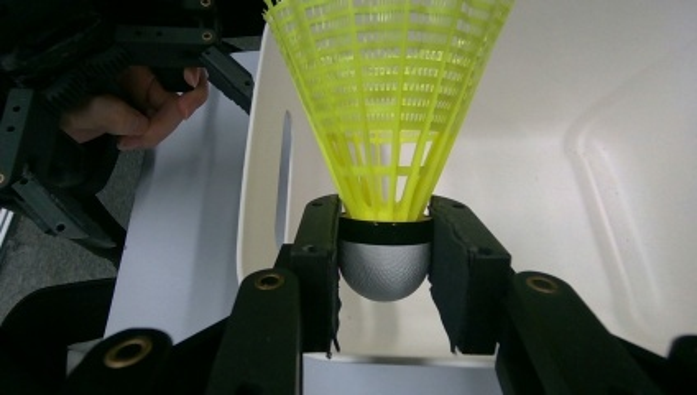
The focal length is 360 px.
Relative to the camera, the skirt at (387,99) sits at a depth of 7 cm.
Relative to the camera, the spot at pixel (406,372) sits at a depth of 24 cm.
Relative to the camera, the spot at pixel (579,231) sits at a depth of 27 cm.
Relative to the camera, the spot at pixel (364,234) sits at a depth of 9 cm.
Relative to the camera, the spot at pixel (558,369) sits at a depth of 5 cm.
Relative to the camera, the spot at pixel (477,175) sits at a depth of 29 cm.
